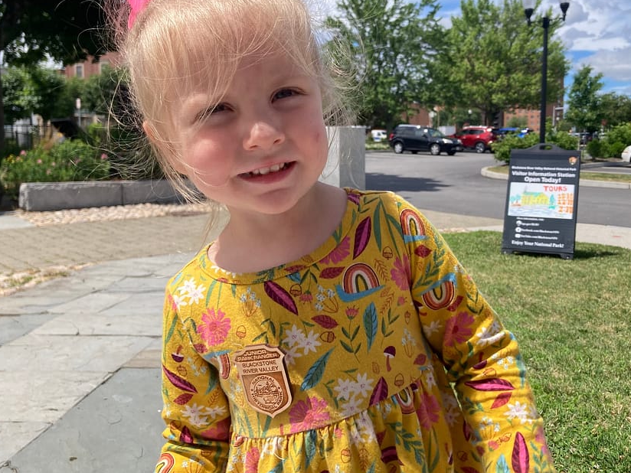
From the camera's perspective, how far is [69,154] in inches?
489

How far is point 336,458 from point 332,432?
0.04 meters

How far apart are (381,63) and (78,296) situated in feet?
126

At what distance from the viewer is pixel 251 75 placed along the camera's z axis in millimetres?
1079

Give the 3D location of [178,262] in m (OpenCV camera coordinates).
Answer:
(-1.60, 0.30, 7.36)

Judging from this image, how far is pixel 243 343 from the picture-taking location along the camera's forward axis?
1196mm

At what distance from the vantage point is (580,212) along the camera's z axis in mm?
10800

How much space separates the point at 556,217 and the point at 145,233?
5970 millimetres

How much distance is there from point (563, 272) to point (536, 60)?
158 ft

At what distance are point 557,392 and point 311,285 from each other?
247 cm

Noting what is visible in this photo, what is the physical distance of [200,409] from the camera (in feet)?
4.18

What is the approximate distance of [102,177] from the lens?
13239 mm

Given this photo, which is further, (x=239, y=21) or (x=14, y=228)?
(x=14, y=228)

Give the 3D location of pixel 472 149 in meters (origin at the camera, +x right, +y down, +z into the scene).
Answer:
(9.54, -5.29, 37.53)

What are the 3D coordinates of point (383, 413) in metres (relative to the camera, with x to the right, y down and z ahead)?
(0.13, 0.33, 1.17)

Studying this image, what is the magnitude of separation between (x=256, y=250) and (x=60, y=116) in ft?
112

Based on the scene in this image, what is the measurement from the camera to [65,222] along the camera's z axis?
423 inches

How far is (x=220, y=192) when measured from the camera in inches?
45.0

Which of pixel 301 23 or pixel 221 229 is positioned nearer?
pixel 301 23

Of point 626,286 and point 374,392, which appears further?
point 626,286

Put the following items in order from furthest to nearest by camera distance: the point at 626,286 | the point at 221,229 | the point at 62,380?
the point at 626,286
the point at 62,380
the point at 221,229

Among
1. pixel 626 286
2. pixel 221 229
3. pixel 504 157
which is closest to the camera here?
pixel 221 229

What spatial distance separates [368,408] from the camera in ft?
3.81
